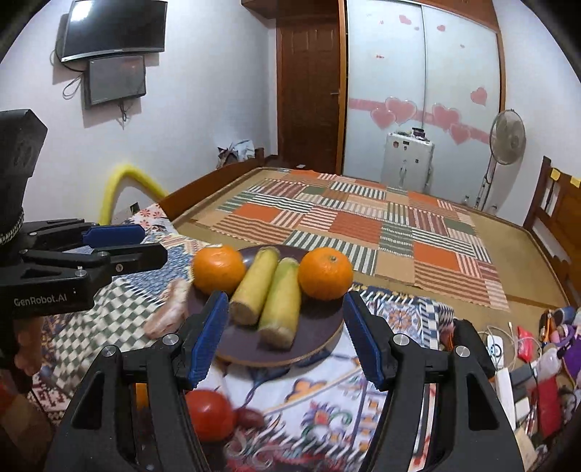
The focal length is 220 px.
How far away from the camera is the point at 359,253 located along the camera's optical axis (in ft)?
2.170

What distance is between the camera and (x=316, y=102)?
2275mm

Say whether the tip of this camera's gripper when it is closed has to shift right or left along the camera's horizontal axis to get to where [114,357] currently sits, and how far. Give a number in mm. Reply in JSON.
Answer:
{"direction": "left", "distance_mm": 62}

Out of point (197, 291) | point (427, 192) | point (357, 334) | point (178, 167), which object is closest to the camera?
point (357, 334)

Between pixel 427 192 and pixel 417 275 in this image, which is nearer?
pixel 417 275

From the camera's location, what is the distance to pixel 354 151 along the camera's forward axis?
1901 millimetres

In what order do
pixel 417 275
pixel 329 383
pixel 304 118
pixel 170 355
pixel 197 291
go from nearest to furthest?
pixel 170 355 → pixel 329 383 → pixel 197 291 → pixel 417 275 → pixel 304 118

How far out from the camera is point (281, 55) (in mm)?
2071

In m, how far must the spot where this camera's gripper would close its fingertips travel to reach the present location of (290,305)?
0.097

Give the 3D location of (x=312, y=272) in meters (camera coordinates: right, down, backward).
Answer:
(0.031, 0.034, -0.238)

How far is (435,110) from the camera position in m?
1.349

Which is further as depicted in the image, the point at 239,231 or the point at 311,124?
the point at 311,124

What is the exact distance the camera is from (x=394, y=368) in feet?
0.207

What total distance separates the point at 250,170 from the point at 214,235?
2.281 ft

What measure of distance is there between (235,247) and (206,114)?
58.90 inches

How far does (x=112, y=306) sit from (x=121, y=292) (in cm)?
3.3

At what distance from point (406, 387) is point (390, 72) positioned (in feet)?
7.083

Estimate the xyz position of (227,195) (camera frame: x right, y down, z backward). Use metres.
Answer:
(-0.268, -0.214, -1.036)

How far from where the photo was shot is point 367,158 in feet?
6.155

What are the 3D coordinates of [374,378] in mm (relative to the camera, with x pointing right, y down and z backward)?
(33, 50, -66)

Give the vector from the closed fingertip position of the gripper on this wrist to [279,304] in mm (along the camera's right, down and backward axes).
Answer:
(-5, 27, -90)

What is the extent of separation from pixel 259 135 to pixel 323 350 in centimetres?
268.0

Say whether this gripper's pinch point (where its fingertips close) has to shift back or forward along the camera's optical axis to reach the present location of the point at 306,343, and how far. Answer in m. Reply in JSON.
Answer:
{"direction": "forward", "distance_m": 0.078}

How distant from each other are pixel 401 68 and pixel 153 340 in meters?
2.229

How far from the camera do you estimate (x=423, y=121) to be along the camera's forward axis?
1.451 m

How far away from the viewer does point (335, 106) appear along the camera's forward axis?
2208 mm
